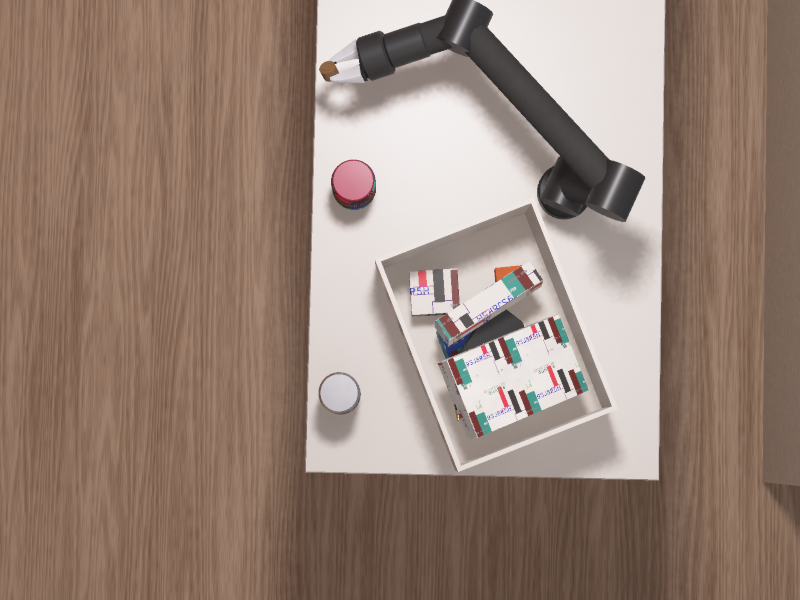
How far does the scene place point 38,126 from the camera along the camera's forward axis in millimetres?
4386

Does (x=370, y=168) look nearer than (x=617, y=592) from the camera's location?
Yes

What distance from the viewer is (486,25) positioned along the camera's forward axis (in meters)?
3.447

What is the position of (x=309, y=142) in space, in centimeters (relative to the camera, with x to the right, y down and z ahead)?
(-20.1, -34.9, 438.6)

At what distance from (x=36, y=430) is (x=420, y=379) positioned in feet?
3.792

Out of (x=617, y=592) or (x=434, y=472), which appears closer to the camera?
(x=434, y=472)

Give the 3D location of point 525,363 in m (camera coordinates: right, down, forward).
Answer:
(0.222, 0.112, 3.496)

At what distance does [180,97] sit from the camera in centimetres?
439.2

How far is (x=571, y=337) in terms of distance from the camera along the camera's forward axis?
3.627 metres

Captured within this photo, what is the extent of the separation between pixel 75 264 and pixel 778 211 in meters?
1.536

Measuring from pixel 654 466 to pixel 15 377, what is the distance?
4.944 feet

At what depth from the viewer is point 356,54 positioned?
3.503 metres

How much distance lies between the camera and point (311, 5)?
4408 millimetres

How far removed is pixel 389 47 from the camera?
345.2cm

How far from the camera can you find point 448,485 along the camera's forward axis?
433.4 cm

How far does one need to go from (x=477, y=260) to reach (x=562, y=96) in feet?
1.128
